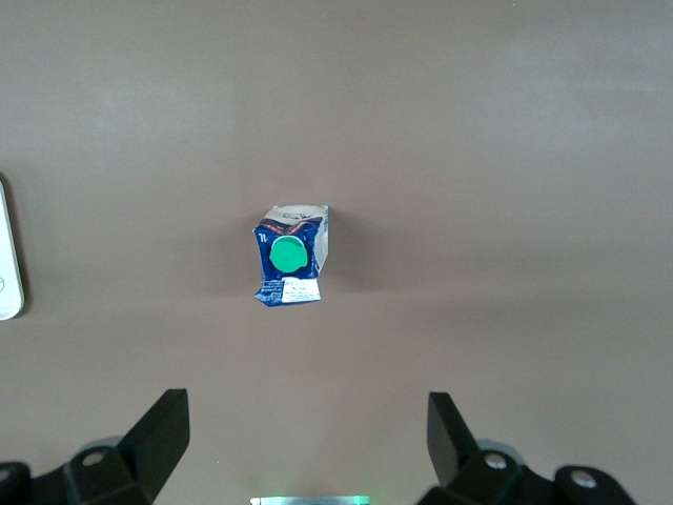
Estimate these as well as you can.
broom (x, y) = Broom not found.
nearer the camera, the milk or the spot at pixel 398,64 = The milk.
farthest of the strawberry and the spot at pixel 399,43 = Not visible.
